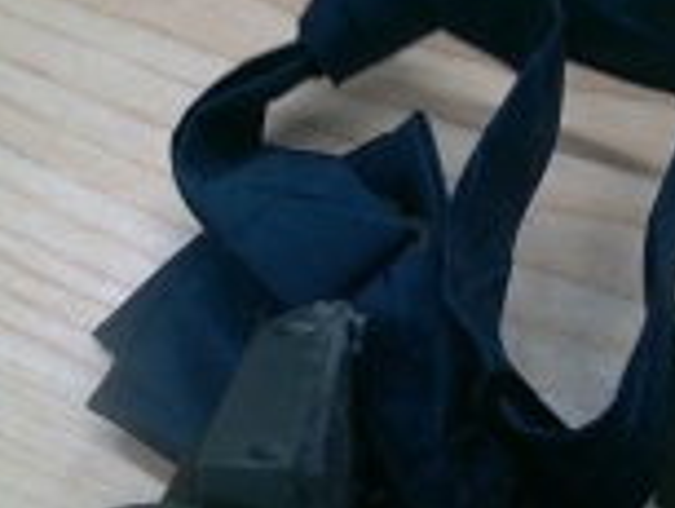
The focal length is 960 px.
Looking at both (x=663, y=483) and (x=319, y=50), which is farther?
(x=319, y=50)

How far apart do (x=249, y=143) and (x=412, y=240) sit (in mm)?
41

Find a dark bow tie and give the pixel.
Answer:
[452, 249]

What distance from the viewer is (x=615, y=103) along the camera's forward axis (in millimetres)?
137

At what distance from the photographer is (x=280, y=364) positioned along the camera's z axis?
3.35 inches

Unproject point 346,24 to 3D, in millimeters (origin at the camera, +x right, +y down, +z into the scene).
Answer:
(2, -31, 133)

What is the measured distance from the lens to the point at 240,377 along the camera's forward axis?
83 mm

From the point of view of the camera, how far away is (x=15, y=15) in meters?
0.176

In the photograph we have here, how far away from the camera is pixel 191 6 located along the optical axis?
0.168 m

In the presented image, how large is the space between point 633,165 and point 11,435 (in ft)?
0.300

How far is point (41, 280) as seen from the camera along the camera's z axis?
14.3cm

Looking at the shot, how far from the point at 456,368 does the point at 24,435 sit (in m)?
0.064

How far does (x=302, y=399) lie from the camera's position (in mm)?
78

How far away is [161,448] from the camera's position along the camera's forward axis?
0.356 feet

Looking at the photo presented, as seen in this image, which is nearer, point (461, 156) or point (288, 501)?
point (288, 501)

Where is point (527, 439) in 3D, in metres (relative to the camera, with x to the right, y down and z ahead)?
(0.018, 0.018, 0.089)

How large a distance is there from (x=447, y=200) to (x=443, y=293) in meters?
0.015

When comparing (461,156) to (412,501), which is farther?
(461,156)
